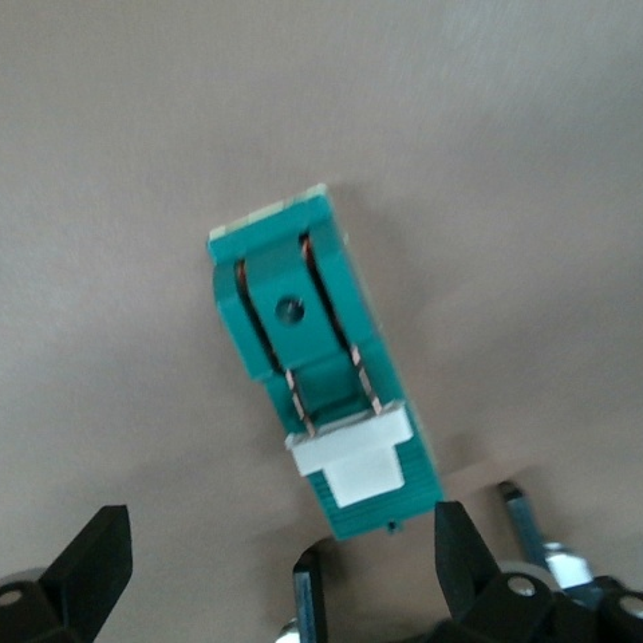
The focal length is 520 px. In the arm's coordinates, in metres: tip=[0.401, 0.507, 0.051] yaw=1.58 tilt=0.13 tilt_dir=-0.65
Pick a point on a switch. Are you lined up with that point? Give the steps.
Switch: pixel (315, 362)
Going straight down, the gripper lands at: (299, 447)
Gap right in the image ≈ 0.010 m
Gap up in the image ≈ 0.048 m
Image right, in the arm's axes = (cos(yaw), sin(yaw)) = (cos(1.58), sin(1.58)) = (-0.009, 1.000)
Image up, in the arm's axes = (-sin(yaw), cos(yaw)) = (-1.000, -0.009)
Move = gap right * image right + gap up * image up = 0.010 * (-0.009, 1.000) + 0.048 * (-1.000, -0.009) = (-0.048, 0.010) m
Goal = tip + move = (0.401, 0.507) + (-0.048, 0.010) = (0.353, 0.517) m
Distance to move = sqrt((-0.048)^2 + 0.010^2) = 0.049 m
Lined up (within 0.02 m)? 0.049 >= 0.02, so no
